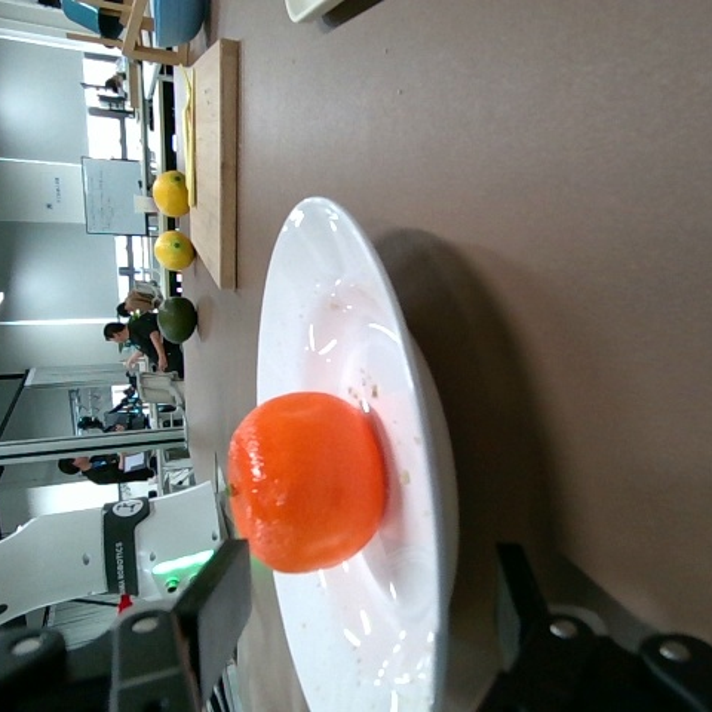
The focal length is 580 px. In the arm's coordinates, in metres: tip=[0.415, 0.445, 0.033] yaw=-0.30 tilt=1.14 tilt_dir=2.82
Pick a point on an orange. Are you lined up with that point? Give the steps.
Orange: pixel (307, 460)
Spot straight below the gripper: (487, 542)
Offset right in the picture ~ -0.057 m
Offset up in the picture ~ 0.018 m
Picture right, in the arm's axes = (cos(yaw), sin(yaw)) = (cos(-0.30), sin(-0.30)) = (0.955, -0.296)
Picture up, in the arm's axes = (-sin(yaw), cos(yaw)) = (0.296, 0.955)
Move = offset right * picture right + offset up * picture up = -0.057 * (0.955, -0.296) + 0.018 * (0.296, 0.955) = (-0.049, 0.034) m
Target = tip + move = (0.415, 0.445) + (-0.049, 0.034) = (0.366, 0.479) m
Length of the move = sqrt((-0.049)**2 + 0.034**2) = 0.060 m
Lined up (within 0.02 m)? 0.060 >= 0.02, so no
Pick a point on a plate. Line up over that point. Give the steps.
Plate: pixel (364, 619)
Spot straight below the gripper: (487, 542)
Offset right in the picture ~ -0.069 m
Offset up in the picture ~ -0.057 m
Picture right, in the arm's axes = (cos(yaw), sin(yaw)) = (cos(-0.30), sin(-0.30)) = (0.955, -0.296)
Picture up, in the arm's axes = (-sin(yaw), cos(yaw)) = (0.296, 0.955)
Move = offset right * picture right + offset up * picture up = -0.069 * (0.955, -0.296) + (-0.057) * (0.296, 0.955) = (-0.083, -0.034) m
Target = tip + move = (0.415, 0.445) + (-0.083, -0.034) = (0.332, 0.411) m
Length of the move = sqrt((-0.083)**2 + (-0.034)**2) = 0.090 m
Already lined up (within 0.02 m)? 0.090 >= 0.02, so no
